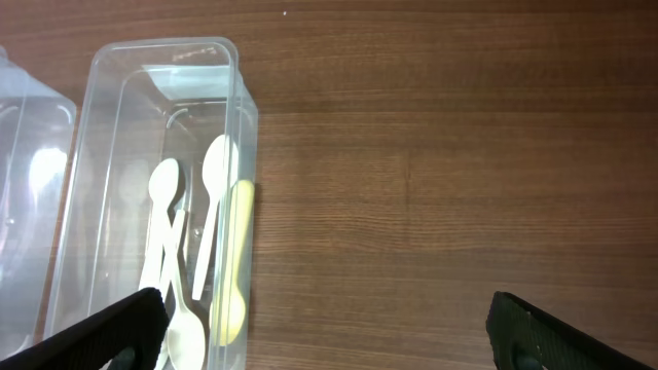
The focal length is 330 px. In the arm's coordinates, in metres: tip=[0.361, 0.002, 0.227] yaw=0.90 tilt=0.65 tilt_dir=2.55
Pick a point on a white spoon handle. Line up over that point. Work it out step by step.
White spoon handle: at (211, 219)
Spot straight below the gripper: (341, 273)
Offset right in the picture ≈ -0.136 m
Offset up in the picture ≈ 0.054 m
Picture right, in the arm's axes = (cos(yaw), sin(yaw)) = (cos(0.90), sin(0.90)) = (0.622, 0.783)
Picture up, in the arm's axes = (-sin(yaw), cos(yaw)) = (-0.783, 0.622)
Move = offset right × picture right + offset up × picture up = -0.136 × (0.622, 0.783) + 0.054 × (-0.783, 0.622) = (-0.127, -0.073) m
New position = tip + move = (0.361, 0.002) + (-0.127, -0.073) = (0.234, -0.071) m
Distance to move = √((-0.127)² + (-0.073)²) = 0.146 m
Lined up before the move (within 0.02 m)? 0.146 ≥ 0.02, so no
